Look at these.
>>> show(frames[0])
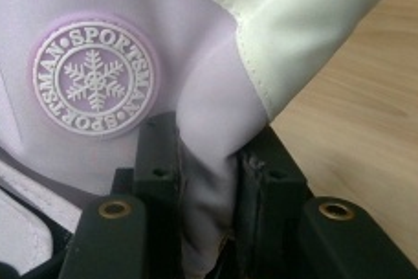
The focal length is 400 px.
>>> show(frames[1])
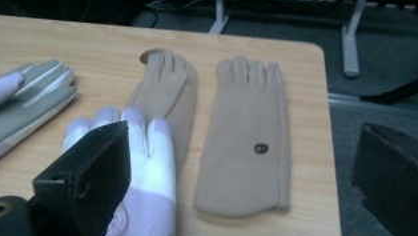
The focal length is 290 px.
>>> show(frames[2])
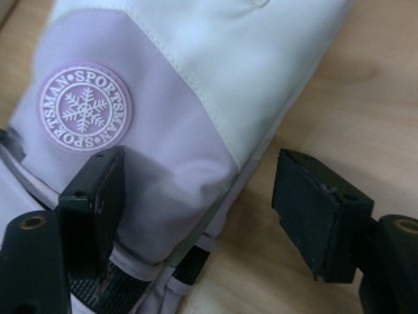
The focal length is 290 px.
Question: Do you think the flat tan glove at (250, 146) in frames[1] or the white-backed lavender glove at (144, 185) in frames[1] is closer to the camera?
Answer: The white-backed lavender glove is nearer.

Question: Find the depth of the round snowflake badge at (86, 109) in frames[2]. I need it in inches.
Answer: Estimated at 3.8 inches.

